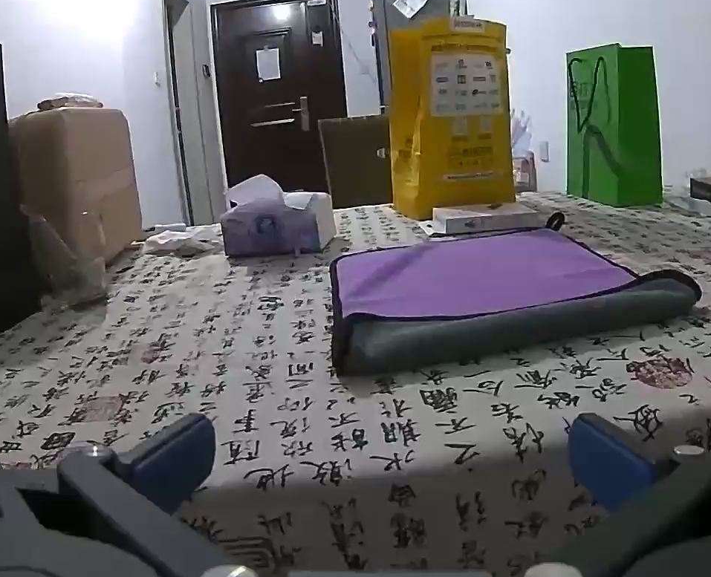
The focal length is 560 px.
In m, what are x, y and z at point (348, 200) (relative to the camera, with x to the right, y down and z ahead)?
(-0.022, -0.250, 1.561)

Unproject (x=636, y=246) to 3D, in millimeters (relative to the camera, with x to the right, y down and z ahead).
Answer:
(331, -50, 596)

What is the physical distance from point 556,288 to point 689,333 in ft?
0.451

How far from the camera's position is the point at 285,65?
4.718 meters

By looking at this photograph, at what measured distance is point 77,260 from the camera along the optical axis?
597 millimetres

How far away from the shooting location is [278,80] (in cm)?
474.5

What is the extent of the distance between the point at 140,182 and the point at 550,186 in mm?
2227

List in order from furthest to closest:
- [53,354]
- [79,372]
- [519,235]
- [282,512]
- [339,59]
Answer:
1. [339,59]
2. [519,235]
3. [53,354]
4. [79,372]
5. [282,512]

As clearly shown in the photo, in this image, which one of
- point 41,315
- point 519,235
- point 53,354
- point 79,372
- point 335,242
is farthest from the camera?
point 335,242

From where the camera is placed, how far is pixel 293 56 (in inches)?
184.93

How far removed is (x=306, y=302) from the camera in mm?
526

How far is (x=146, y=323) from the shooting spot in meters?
0.512

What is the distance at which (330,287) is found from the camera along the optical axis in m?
0.569

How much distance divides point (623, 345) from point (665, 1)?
1.249 metres

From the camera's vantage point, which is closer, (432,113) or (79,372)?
(79,372)

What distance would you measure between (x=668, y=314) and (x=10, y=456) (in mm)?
485

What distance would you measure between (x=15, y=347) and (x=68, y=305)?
0.116m

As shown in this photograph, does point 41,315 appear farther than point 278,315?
Yes

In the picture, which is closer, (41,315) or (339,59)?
(41,315)

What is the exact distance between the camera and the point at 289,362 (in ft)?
1.324

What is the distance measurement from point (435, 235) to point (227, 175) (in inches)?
176.71

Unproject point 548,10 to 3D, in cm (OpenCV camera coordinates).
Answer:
(74.7, -110.0, 190.0)

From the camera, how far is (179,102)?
401.9 cm
